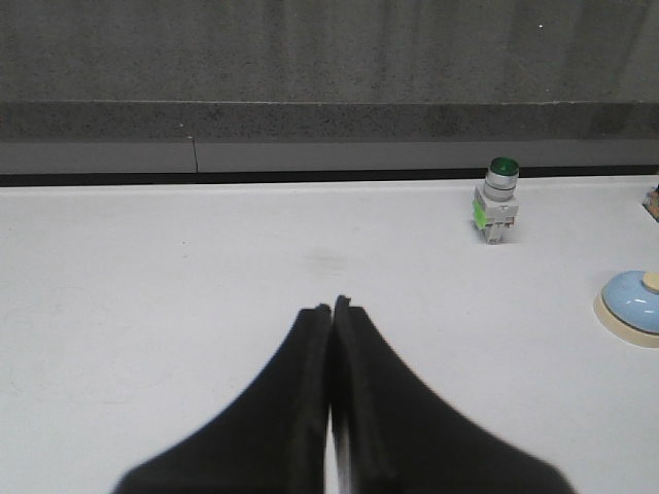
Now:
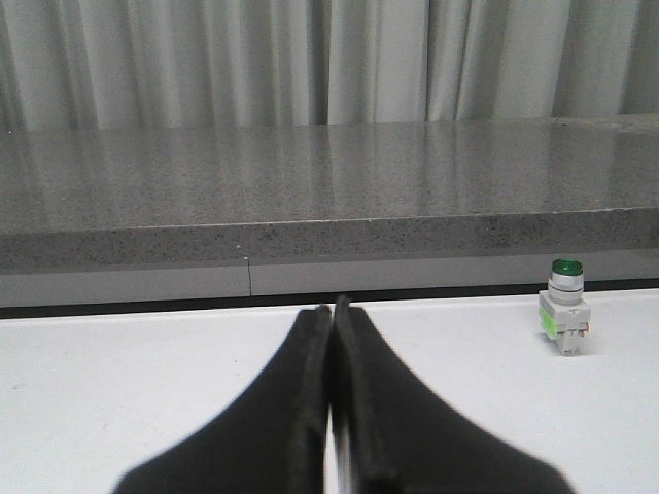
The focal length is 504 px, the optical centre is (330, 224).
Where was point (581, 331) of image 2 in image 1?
[507, 224]
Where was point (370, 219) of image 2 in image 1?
[319, 103]
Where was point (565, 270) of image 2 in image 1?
[502, 170]
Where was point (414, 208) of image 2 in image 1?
[366, 90]
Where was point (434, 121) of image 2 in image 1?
out of view
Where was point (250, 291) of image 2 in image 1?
[196, 169]
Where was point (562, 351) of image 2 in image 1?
[488, 239]
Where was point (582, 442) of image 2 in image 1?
[489, 326]
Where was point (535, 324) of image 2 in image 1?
[467, 212]
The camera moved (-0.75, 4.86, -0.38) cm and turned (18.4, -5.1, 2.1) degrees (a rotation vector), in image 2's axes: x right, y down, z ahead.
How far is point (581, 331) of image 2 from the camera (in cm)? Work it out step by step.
Match in image 1: (507, 224)
Lens distortion: small
With the camera's turn undone = (507, 224) rotated by (-18.4, 5.1, -2.1) degrees = (574, 387)
Parallax in y = 387 - 331 = 56 px
Pixels from centre = 387 - 224 = 163 px
Depth = (focal length * move down - pixels from centre * move ahead) / parallax = (504 * 4.86 - 163 * (-0.38)) / 56 = (2449.44 - (-61.94)) / 56 = 2511.38 / 56 = 44.8 cm
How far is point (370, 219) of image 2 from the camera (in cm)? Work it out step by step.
Match in image 1: (319, 103)
Lens distortion: small
With the camera's turn undone = (319, 103) rotated by (-18.4, 5.1, -2.1) degrees = (363, 267)
Parallax in y = 267 - 219 = 48 px
Pixels from centre = 267 - 224 = 43 px
Depth = (focal length * move down - pixels from centre * move ahead) / parallax = (504 * 4.86 - 43 * (-0.38)) / 48 = (2449.44 - (-16.34)) / 48 = 2465.78 / 48 = 51.4 cm
